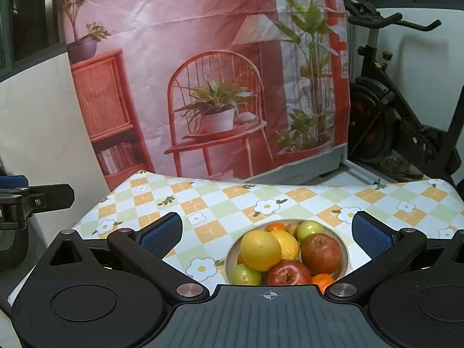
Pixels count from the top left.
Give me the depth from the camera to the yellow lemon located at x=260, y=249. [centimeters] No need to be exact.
Close to 33 centimeters.
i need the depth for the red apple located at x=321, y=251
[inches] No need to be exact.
That's 14 inches.
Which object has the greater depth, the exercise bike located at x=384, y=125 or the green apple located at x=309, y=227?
Probably the exercise bike.
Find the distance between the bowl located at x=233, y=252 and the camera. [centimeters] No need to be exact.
Roughly 41 centimeters.
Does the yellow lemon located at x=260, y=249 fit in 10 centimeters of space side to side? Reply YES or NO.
YES.
